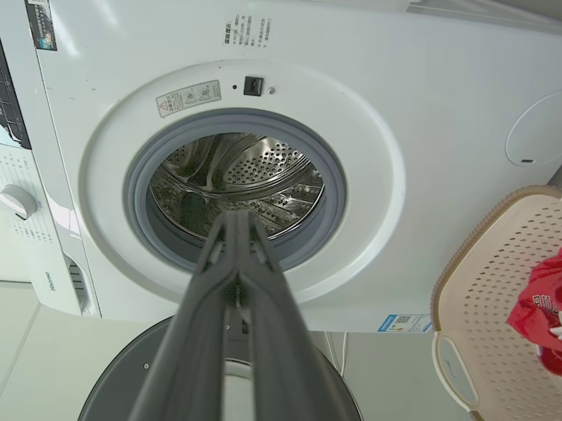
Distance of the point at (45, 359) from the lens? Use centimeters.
The range from the camera to the point at (45, 359) is 134 cm.
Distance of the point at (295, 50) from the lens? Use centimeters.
The range from the camera to the point at (295, 50) is 37 cm.
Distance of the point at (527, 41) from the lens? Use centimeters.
The range from the camera to the point at (527, 41) is 41 cm.
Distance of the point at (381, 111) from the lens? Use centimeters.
The range from the camera to the point at (381, 111) is 44 cm.
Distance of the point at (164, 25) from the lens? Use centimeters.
The range from the camera to the point at (164, 25) is 34 cm.
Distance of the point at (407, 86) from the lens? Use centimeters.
The range from the camera to the point at (407, 86) is 42 cm.
